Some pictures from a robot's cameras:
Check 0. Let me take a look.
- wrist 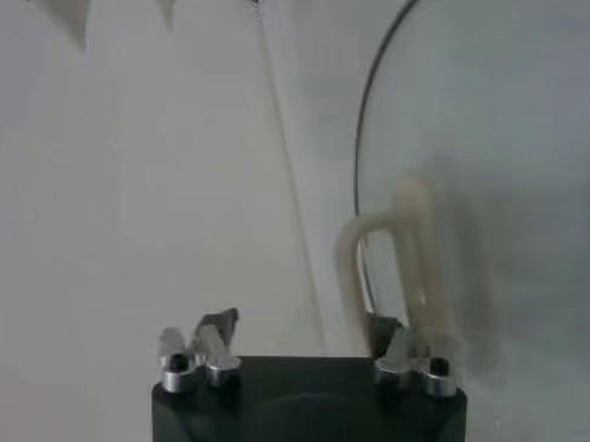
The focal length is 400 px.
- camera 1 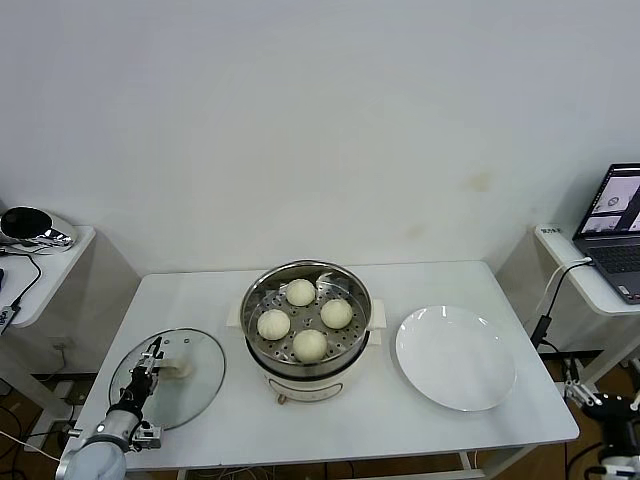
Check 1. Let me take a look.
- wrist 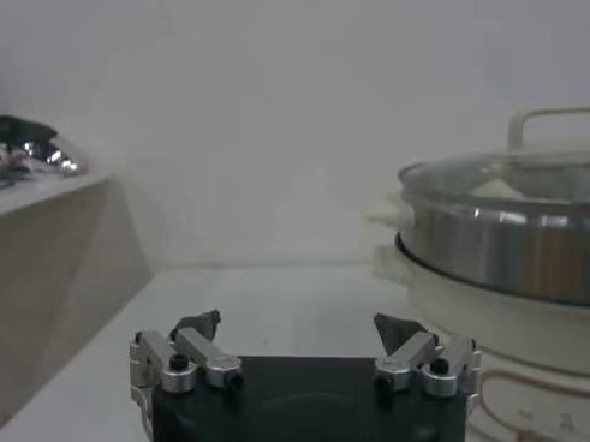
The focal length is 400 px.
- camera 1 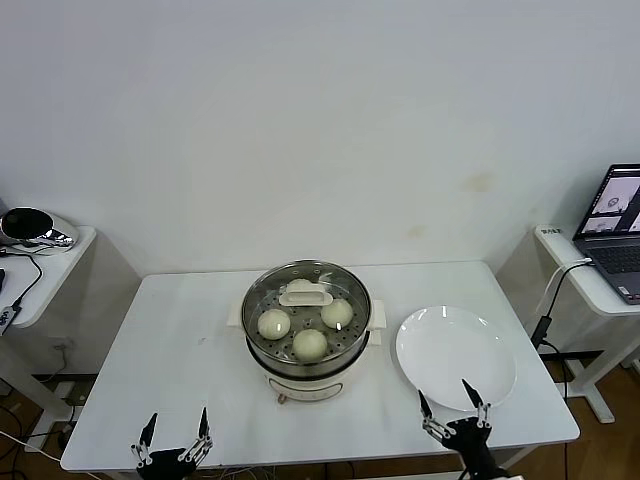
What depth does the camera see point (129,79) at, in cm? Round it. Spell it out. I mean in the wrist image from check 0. fifty-five centimetres
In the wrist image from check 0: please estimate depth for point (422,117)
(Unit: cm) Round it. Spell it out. twenty-three centimetres
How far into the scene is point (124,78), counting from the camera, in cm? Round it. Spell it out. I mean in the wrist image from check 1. seventy-four centimetres
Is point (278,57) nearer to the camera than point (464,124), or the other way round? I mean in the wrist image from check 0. point (464,124)
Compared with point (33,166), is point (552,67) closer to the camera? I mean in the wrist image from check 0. yes
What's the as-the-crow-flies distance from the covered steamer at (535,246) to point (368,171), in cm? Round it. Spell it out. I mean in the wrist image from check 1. forty-eight centimetres
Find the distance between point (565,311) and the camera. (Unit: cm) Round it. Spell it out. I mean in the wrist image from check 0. seventeen centimetres
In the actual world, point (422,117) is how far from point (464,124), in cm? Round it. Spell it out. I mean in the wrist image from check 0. four centimetres
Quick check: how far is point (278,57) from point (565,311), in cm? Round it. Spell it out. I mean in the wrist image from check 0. forty-two centimetres
